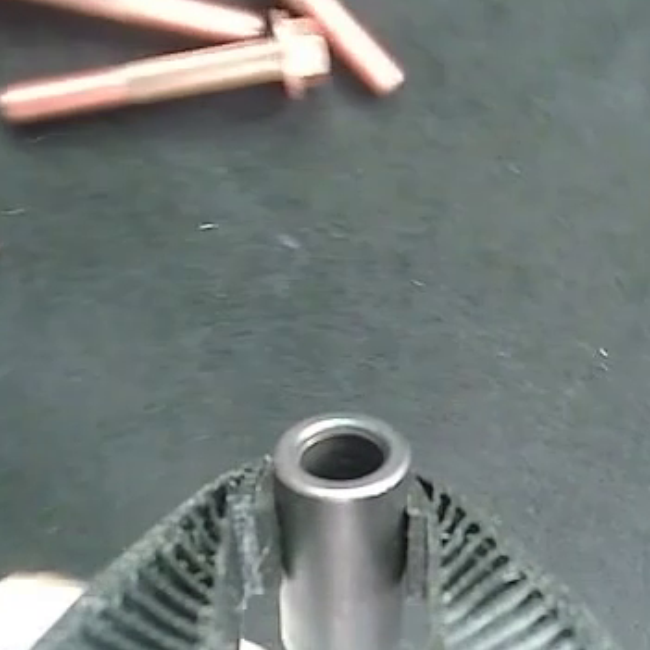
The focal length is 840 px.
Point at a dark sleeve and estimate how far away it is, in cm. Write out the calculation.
Position in the image: (341, 560)
Edges: (280, 549), (406, 543)
Apparent span = sqrt((406 - 280)^2 + (549 - 543)^2) = 126 px
Real span: about 1.9 cm
Distance = focal length * real span / apparent span = 840 * 1.9 / 126 = 12.7 cm
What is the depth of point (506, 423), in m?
0.24
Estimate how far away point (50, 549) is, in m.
0.21
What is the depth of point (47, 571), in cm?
21.5
